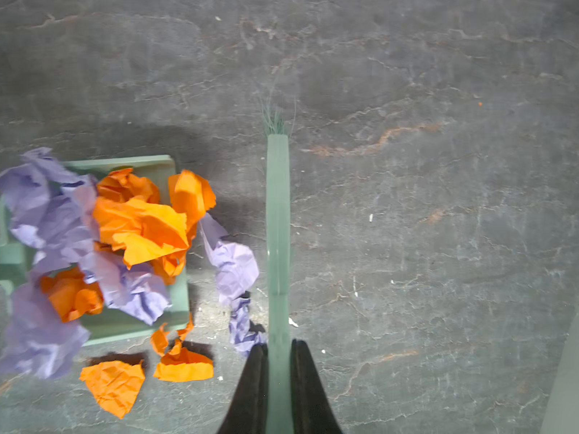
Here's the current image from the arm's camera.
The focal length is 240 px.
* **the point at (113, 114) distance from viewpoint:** 23.1 cm.
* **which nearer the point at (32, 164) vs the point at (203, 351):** The point at (32, 164).
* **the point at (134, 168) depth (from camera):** 21.6 cm.
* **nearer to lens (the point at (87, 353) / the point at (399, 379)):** The point at (87, 353).
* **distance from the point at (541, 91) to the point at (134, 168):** 47.8 cm.
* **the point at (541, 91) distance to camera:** 31.8 cm.
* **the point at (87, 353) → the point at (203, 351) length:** 12.3 cm.
